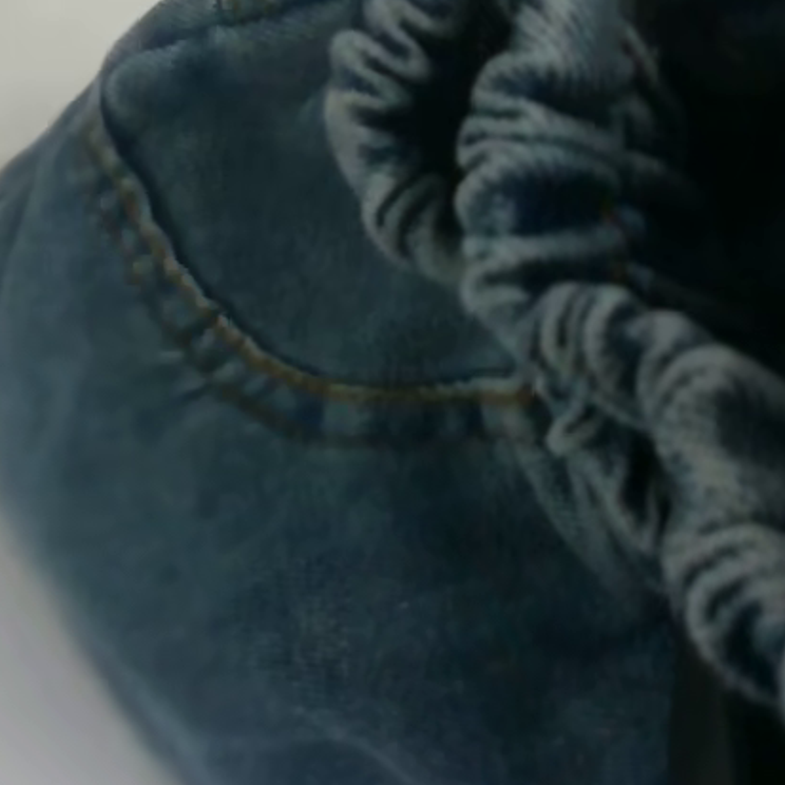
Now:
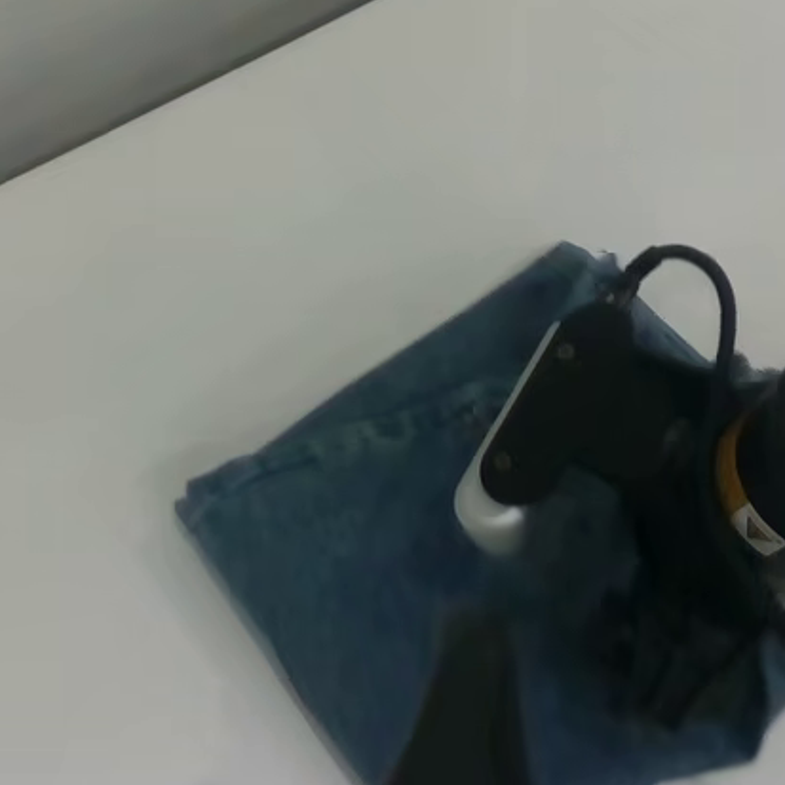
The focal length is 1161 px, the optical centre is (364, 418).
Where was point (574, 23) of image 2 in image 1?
out of view
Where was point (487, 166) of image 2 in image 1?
out of view
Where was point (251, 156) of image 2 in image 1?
out of view
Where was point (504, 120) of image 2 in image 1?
out of view
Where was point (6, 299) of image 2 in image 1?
out of view
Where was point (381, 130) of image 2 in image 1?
out of view
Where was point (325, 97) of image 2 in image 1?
out of view
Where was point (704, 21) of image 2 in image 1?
out of view
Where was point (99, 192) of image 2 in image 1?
out of view
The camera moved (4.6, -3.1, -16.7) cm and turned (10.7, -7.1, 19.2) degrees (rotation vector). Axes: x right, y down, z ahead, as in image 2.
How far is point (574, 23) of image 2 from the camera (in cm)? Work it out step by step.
In image 1: out of view, so can't triangulate
Depth ≈ 73.3 cm
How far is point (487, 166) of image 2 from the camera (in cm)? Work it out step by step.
In image 1: out of view, so can't triangulate
Depth ≈ 67.8 cm
